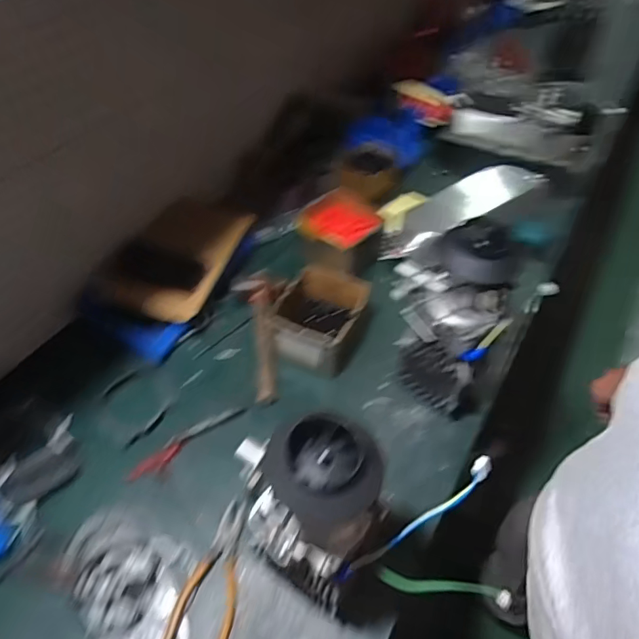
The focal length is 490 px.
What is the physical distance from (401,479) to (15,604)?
569 millimetres

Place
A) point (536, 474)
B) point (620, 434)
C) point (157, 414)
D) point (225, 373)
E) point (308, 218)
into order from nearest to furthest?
point (620, 434) → point (157, 414) → point (225, 373) → point (308, 218) → point (536, 474)

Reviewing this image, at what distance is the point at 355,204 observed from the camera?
1059 mm

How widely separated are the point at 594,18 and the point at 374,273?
1225 millimetres

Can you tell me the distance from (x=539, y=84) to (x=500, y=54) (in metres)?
0.673

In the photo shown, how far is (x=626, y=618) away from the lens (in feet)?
0.798

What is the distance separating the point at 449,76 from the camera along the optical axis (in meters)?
1.512

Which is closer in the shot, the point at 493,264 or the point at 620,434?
the point at 620,434

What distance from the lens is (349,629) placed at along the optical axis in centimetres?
61.7

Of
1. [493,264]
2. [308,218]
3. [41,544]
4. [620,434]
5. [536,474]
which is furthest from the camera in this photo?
[536,474]

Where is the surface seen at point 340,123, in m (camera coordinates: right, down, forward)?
(0.053, -0.506, 1.257)

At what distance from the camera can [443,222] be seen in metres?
1.165

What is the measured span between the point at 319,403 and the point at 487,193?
0.857 meters

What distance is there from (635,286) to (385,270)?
1452mm

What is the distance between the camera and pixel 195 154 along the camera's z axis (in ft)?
4.114

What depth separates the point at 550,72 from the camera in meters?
1.763

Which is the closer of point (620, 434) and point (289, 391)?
point (620, 434)

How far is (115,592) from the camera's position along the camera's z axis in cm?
63.1

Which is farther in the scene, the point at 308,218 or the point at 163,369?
the point at 308,218

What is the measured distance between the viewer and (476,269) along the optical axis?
23.13 inches

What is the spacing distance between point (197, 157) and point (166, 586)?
99.3 cm

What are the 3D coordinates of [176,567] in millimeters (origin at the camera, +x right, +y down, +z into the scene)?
(-191, 332, 651)

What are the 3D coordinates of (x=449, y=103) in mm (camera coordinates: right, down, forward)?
(372, -619, 1396)
